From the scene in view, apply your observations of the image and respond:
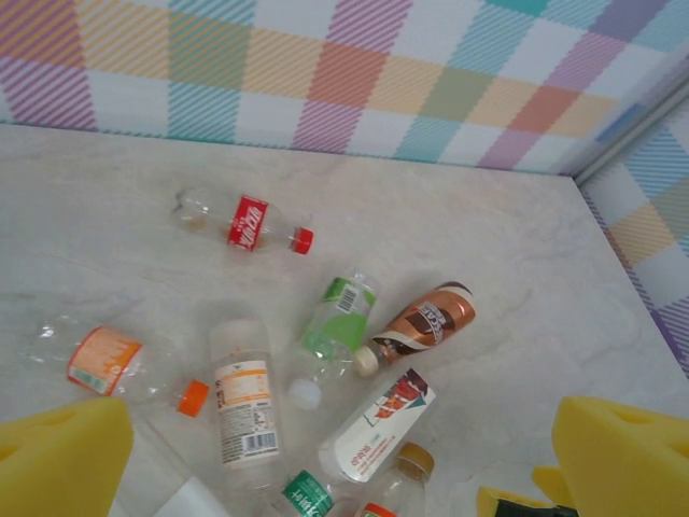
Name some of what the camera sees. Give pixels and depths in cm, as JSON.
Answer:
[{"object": "red-label bottle", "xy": [249, 223], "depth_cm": 46.6}]

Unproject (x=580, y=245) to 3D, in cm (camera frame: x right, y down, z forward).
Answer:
(42.7, -2.6, 73.9)

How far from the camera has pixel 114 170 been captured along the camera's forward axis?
510 millimetres

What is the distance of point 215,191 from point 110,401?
411 millimetres

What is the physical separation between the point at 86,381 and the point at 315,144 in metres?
0.446

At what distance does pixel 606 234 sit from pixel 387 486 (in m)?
0.671

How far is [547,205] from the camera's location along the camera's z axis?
2.521 ft

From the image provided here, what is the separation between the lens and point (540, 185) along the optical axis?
0.793m

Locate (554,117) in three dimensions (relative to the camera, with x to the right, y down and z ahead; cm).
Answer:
(36.5, -23.9, 70.6)

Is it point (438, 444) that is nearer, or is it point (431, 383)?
point (438, 444)

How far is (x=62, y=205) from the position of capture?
46.6 centimetres

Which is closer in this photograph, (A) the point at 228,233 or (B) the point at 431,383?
(A) the point at 228,233

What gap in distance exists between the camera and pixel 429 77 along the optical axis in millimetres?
582

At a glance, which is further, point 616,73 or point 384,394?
point 616,73

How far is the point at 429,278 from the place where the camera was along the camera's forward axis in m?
0.586

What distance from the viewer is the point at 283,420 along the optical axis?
0.426m

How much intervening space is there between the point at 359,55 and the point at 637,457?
0.547 m

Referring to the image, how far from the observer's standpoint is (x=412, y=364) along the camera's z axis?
507 millimetres
